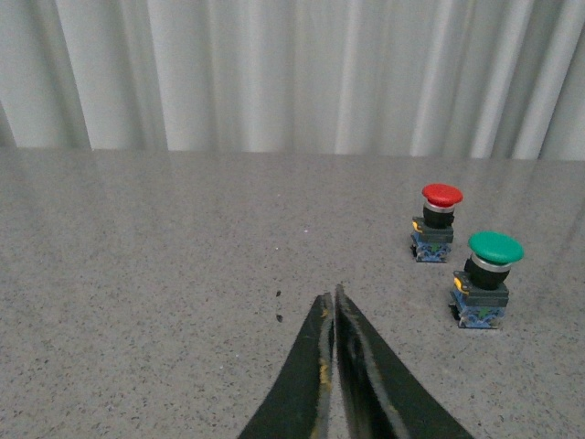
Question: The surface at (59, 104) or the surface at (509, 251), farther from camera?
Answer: the surface at (59, 104)

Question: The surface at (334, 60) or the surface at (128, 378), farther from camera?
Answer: the surface at (334, 60)

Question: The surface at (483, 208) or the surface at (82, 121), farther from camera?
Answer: the surface at (82, 121)

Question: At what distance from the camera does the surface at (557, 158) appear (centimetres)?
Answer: 68.0 cm

